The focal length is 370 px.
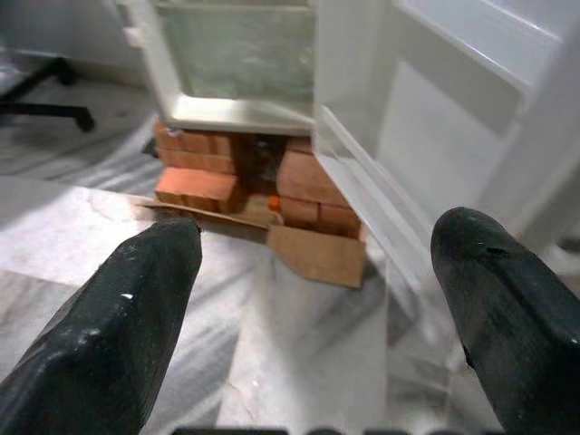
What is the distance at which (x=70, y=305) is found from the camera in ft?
0.197

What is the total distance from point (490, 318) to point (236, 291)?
80.8 cm

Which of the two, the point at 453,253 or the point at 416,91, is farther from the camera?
the point at 416,91

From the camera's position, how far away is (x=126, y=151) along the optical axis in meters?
1.124

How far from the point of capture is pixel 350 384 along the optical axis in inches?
28.57

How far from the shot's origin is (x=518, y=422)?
6.6 centimetres

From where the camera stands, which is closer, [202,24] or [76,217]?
[202,24]

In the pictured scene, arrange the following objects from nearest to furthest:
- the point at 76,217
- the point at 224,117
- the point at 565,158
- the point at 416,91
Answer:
the point at 565,158 < the point at 416,91 < the point at 224,117 < the point at 76,217

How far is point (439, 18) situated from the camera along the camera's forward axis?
345 mm

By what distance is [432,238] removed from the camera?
10.3 cm

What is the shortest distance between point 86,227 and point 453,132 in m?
0.906

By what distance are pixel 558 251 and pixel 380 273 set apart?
1.460ft

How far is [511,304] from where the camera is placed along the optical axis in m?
0.065

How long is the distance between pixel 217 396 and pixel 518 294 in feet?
2.497

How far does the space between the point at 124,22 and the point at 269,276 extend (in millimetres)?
593

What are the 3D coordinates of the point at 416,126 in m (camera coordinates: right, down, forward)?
(0.173, -0.128, 0.508)

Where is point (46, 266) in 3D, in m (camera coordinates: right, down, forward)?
(-0.599, 0.118, 0.892)

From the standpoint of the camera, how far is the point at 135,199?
3.313 feet

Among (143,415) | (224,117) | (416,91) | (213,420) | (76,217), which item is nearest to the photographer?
(143,415)

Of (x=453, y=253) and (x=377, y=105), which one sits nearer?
(x=453, y=253)

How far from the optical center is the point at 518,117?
277mm

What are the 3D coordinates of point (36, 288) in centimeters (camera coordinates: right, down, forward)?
(-60.0, 16.5, 85.9)

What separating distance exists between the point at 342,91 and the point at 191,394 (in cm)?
63.1
